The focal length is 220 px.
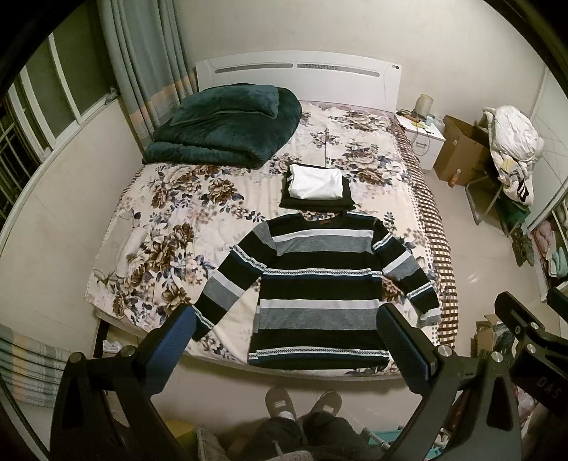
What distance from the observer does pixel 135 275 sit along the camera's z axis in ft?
2.495

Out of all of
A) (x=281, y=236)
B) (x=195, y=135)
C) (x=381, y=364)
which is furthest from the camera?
(x=195, y=135)

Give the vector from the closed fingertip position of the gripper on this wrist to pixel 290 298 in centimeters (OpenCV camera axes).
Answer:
(2.3, 15.9, 57.3)

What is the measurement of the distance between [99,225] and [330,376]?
150.6 cm

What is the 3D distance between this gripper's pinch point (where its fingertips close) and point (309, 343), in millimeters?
592

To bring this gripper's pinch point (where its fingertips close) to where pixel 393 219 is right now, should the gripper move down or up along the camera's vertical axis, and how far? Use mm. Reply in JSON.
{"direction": "up", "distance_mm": 124}

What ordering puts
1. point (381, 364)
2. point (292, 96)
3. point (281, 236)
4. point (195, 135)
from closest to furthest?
point (381, 364), point (281, 236), point (195, 135), point (292, 96)

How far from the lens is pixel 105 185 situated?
103.5cm

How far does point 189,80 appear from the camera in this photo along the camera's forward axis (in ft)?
4.894

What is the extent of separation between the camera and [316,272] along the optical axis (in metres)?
0.741

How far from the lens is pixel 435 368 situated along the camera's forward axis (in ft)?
0.193

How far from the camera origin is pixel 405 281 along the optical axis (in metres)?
0.695

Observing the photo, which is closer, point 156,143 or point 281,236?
point 281,236

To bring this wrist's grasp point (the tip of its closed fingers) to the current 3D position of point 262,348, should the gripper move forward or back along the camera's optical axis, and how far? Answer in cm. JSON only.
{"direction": "forward", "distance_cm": 50.8}

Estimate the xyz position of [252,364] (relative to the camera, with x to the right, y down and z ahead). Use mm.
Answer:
(-99, 401, 615)

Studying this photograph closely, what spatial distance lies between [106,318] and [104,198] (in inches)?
30.94

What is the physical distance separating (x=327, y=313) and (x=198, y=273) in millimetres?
487

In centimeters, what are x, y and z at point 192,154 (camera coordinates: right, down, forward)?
(-51.4, -48.6, 108.4)

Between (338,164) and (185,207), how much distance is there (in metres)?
0.806

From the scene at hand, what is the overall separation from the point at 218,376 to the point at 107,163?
1474 millimetres

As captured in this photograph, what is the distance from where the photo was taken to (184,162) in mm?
1116

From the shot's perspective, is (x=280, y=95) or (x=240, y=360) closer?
(x=240, y=360)

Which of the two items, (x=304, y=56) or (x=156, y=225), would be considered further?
(x=304, y=56)

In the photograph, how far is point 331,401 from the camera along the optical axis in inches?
33.11

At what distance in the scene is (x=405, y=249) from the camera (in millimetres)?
762

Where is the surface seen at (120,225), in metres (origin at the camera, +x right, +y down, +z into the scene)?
(-0.791, -0.070, 0.836)

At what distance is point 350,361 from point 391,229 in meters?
0.547
